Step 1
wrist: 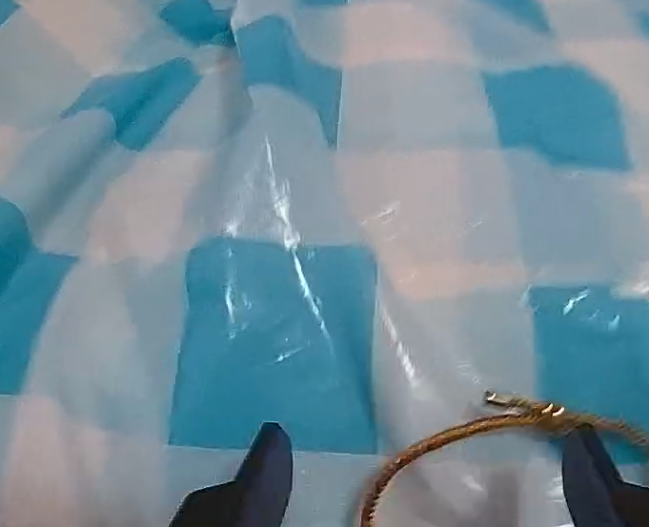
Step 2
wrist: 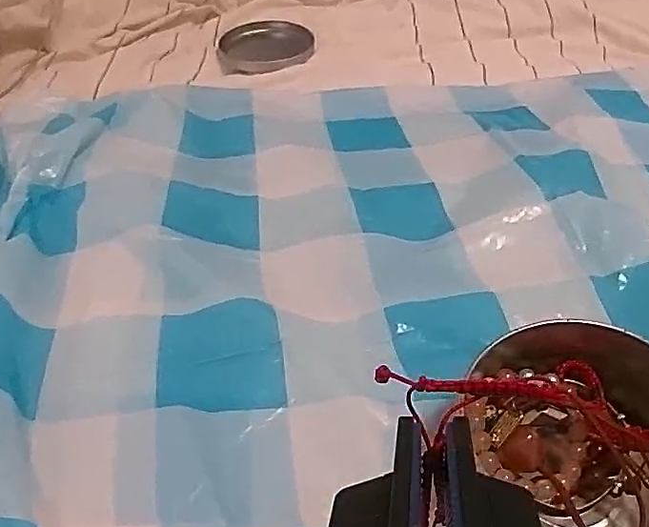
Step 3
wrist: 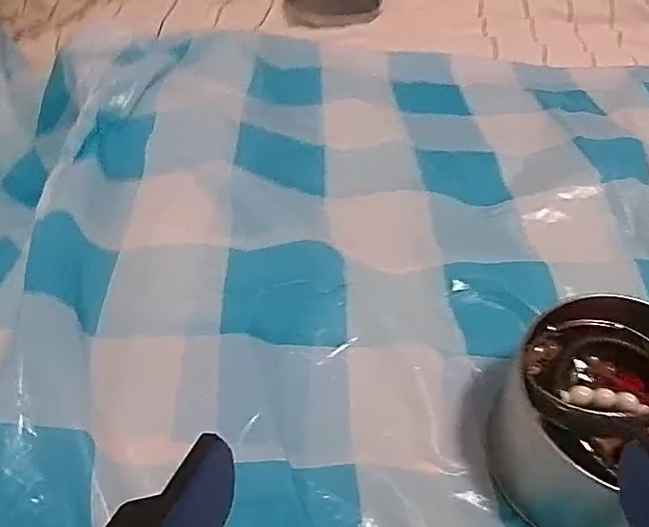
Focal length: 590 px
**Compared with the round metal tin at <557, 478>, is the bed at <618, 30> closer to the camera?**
No

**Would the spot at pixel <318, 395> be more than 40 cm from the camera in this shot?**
No

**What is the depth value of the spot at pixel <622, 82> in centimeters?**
45.3 cm

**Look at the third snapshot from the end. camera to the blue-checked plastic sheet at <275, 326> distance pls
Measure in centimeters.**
15.3 cm

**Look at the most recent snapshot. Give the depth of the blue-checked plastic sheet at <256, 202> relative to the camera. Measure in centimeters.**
30.4 cm

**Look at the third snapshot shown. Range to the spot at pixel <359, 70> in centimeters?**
45.8 cm

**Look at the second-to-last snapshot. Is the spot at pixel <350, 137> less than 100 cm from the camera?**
Yes

